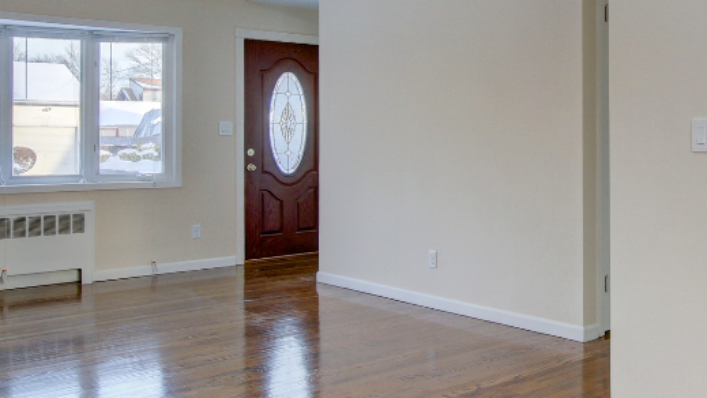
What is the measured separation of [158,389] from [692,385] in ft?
7.75

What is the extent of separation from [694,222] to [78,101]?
5470 millimetres

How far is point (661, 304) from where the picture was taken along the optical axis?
10.1 feet

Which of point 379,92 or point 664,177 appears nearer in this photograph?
point 664,177

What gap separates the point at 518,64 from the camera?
15.8 feet

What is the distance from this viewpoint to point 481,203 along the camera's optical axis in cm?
516

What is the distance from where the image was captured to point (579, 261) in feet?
15.0

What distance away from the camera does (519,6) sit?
4782mm

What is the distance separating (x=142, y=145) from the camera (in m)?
7.35

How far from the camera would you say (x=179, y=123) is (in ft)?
24.0

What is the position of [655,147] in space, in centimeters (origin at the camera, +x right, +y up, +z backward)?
(114, 19, -305)

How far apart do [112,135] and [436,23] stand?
3.13m

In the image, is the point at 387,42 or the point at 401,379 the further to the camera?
the point at 387,42

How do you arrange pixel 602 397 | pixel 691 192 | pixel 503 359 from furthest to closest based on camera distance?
pixel 503 359
pixel 602 397
pixel 691 192

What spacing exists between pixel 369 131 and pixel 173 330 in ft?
6.07

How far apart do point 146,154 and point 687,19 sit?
532 cm

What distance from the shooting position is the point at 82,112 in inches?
282

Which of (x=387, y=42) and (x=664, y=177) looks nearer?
(x=664, y=177)

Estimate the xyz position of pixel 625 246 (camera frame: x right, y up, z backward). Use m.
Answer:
(1.06, -0.19, -3.20)

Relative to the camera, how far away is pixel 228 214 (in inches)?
300

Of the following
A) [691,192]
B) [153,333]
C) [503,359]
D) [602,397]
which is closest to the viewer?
[691,192]

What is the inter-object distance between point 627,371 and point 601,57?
201 cm

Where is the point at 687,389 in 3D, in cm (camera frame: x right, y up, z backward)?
(122, -70, -301)
